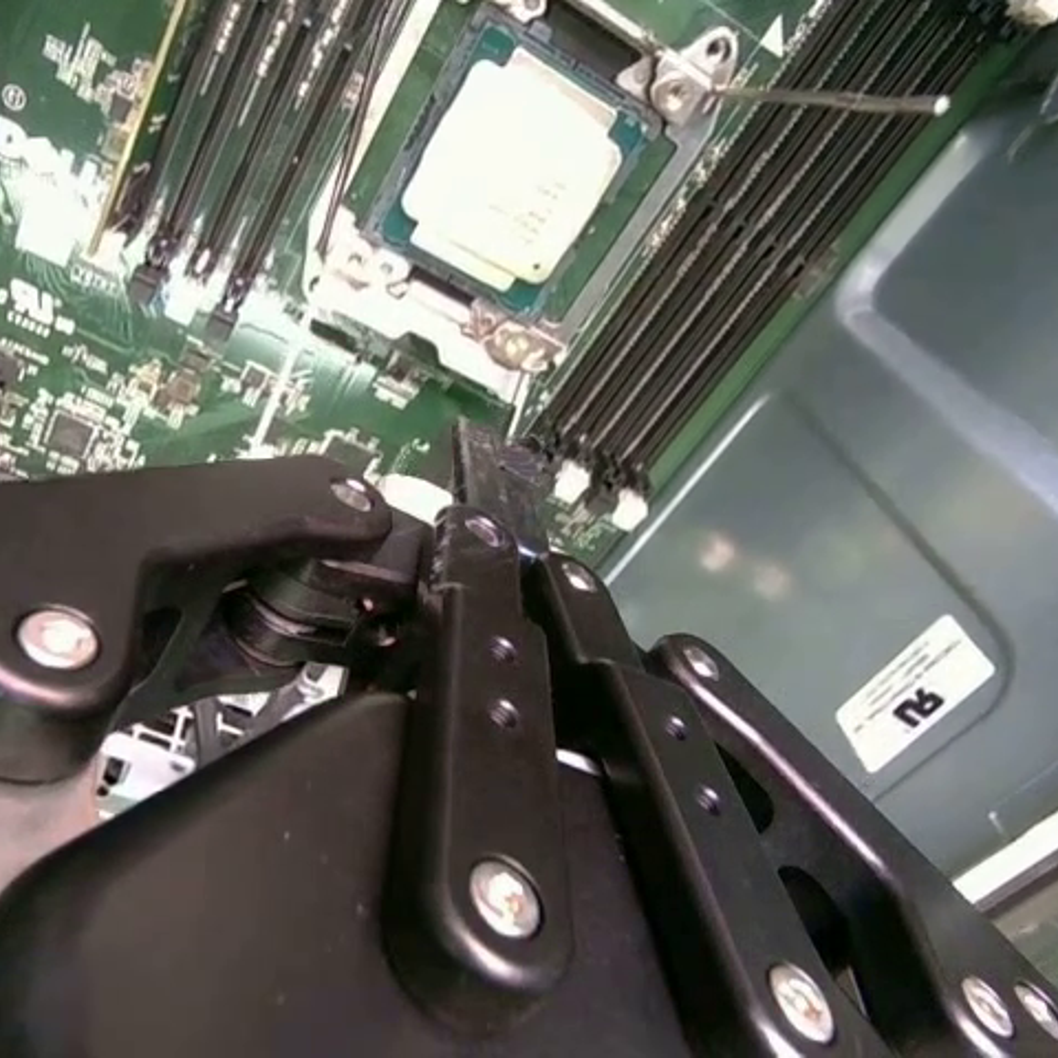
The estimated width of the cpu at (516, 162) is 4.3 centimeters.
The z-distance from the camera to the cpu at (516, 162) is 20.4 centimeters.
